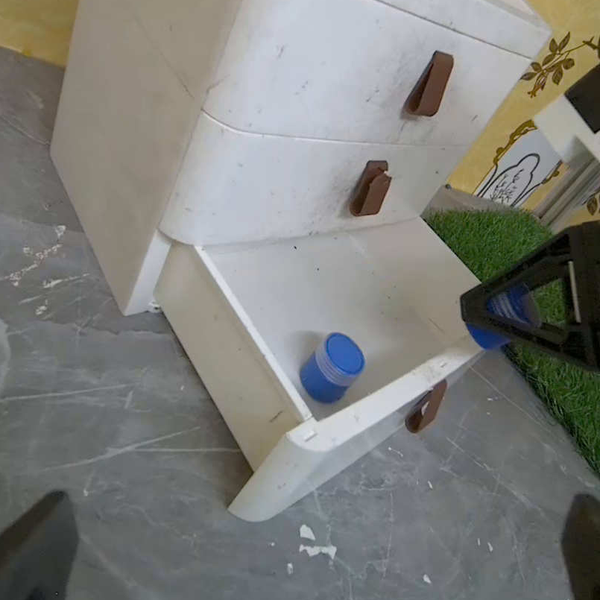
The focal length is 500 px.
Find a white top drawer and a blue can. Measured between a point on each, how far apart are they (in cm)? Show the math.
White top drawer: pixel (325, 57), depth ≈ 24.7 cm
Blue can: pixel (335, 365), depth ≈ 33.0 cm
Gap across the image ≈ 16.2 cm
Depth gap = 33.0 − 24.7 = 8.3 cm
Total distance = √(gap across the image² + depth gap²) = √(16.2² + 8.3²) = 18.2 cm
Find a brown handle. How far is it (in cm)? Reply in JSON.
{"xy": [424, 100], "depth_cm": 30.7}
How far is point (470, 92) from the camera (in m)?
0.35
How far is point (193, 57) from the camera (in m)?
0.25
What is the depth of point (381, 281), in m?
0.49
